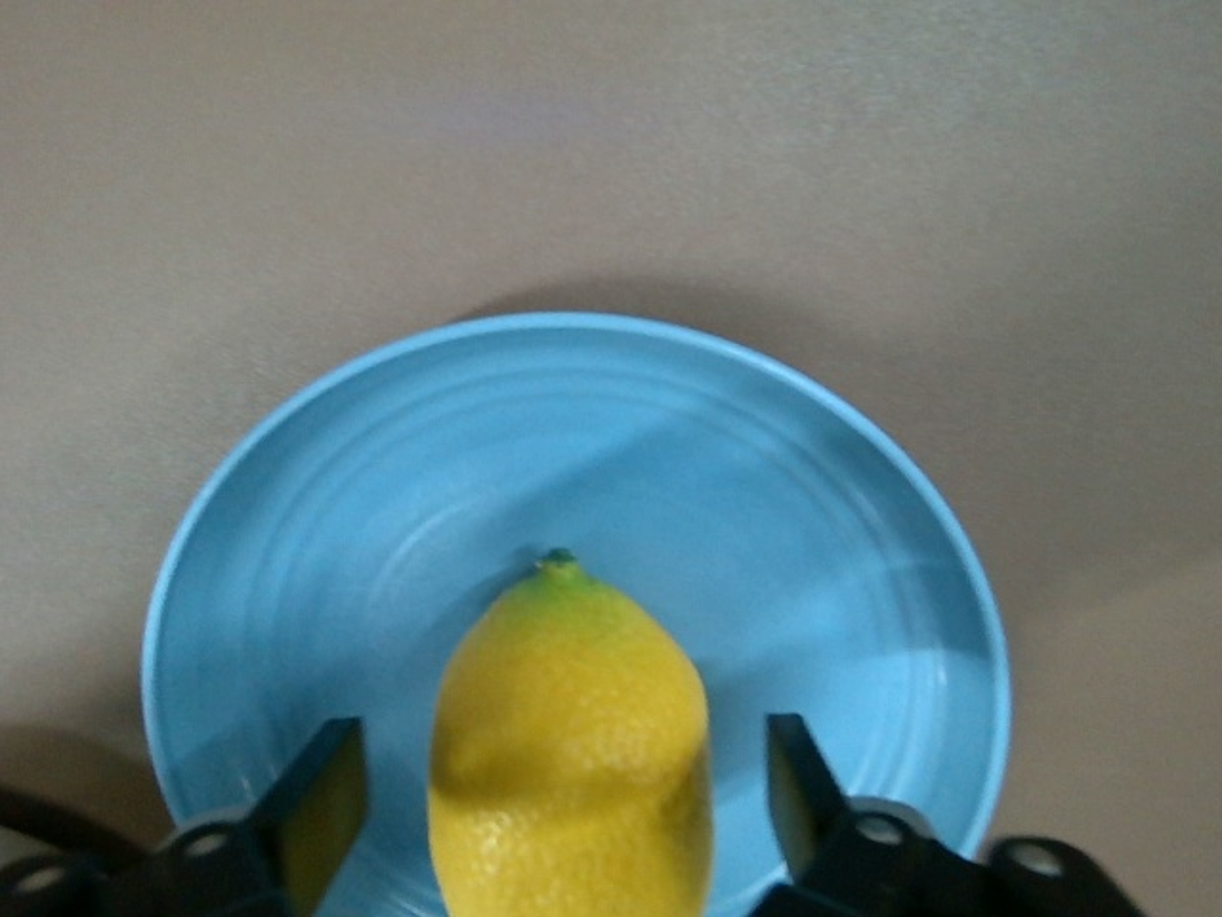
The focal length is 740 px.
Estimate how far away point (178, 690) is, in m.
0.174
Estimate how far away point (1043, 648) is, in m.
0.189
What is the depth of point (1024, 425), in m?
0.174
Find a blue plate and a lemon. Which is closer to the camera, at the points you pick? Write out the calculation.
Blue plate: at (711, 482), depth ≈ 16.9 cm
Lemon: at (569, 807), depth ≈ 13.1 cm
Comparison: 13.1 < 16.9
Answer: lemon
